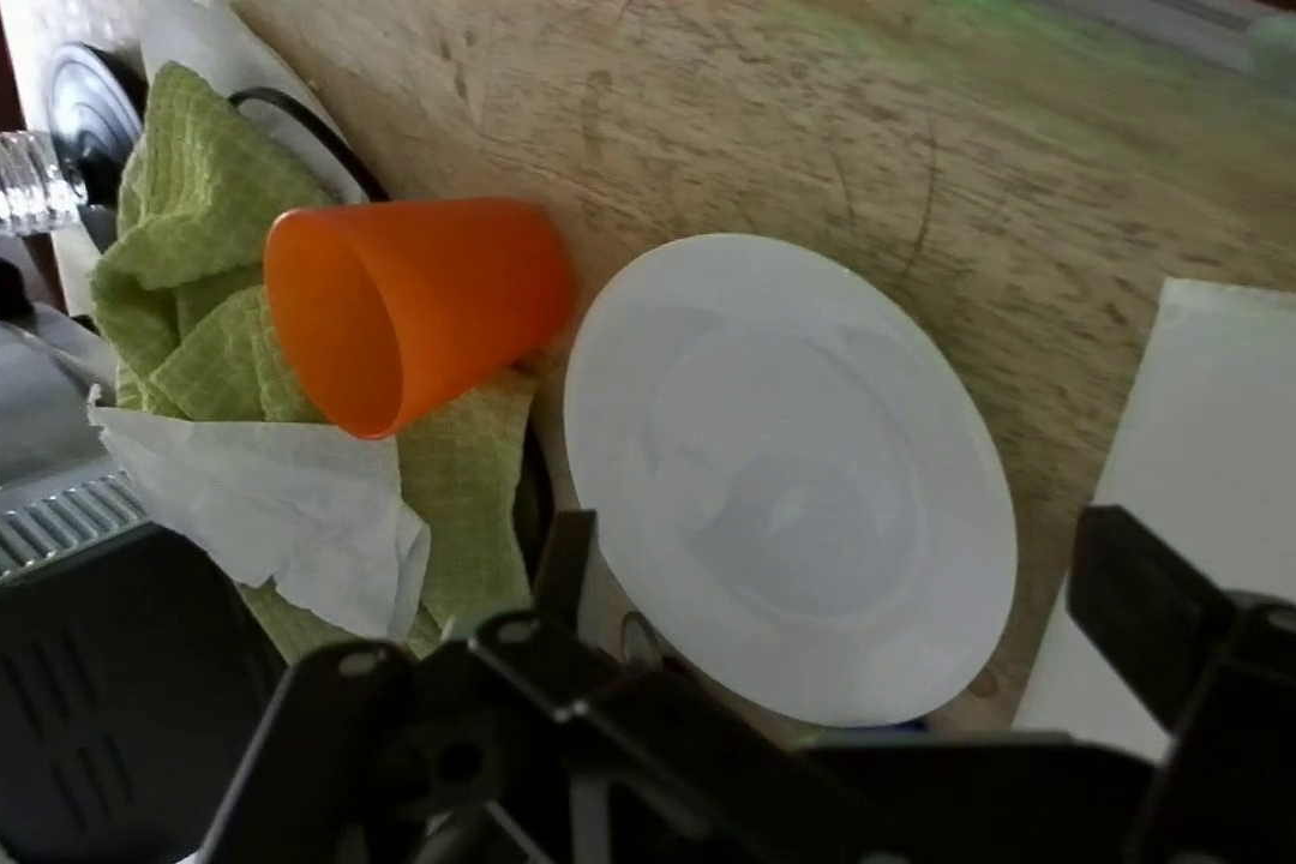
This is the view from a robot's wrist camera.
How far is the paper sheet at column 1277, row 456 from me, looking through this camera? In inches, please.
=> Roughly 7.8 inches from the viewpoint.
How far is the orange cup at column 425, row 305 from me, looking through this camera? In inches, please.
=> Roughly 10.4 inches from the viewpoint.
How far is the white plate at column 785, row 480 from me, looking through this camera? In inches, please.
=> Roughly 11.3 inches from the viewpoint.
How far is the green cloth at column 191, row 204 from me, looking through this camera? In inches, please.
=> Roughly 15.3 inches from the viewpoint.
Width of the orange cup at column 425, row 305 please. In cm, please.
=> Maybe 6.8 centimeters.
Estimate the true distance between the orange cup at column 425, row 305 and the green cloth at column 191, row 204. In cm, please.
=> I get 19.6 centimeters.
